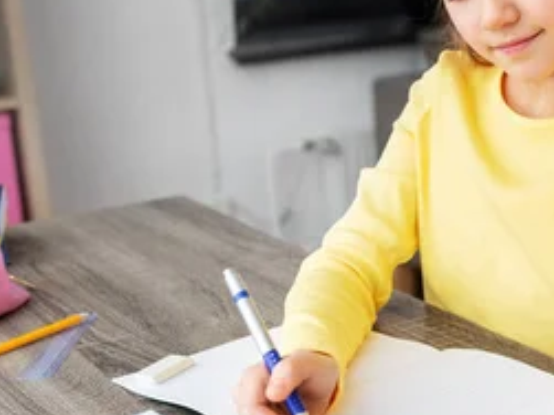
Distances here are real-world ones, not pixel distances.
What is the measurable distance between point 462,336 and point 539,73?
235mm

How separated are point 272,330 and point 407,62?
2.47 metres

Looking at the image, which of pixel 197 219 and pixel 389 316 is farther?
pixel 197 219

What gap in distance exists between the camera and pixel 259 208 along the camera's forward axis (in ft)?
11.1

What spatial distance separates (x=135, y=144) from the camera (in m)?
3.19

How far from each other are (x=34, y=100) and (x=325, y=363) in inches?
73.6

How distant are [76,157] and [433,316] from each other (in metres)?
2.14

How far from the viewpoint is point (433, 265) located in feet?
3.87

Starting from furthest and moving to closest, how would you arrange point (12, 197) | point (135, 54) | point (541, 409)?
point (135, 54) > point (12, 197) > point (541, 409)

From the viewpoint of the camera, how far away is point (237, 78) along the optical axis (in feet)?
10.8

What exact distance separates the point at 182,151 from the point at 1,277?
2.05 m

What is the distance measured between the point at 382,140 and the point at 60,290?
204 cm

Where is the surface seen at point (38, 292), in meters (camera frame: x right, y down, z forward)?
(-0.24, 0.09, 1.28)

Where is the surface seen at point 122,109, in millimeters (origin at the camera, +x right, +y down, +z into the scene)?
(-388, -248, 3159)

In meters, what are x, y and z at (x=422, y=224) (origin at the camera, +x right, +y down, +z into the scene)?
(0.14, 0.02, 1.19)

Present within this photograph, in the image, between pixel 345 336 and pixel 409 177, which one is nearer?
pixel 345 336

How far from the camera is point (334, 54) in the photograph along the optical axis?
3.36 meters

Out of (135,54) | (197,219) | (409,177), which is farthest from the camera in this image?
(135,54)

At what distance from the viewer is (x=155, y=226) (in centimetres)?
151

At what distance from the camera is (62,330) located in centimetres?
115

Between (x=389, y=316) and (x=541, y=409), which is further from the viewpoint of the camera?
(x=389, y=316)

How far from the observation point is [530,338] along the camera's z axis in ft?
3.57

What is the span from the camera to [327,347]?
96 centimetres
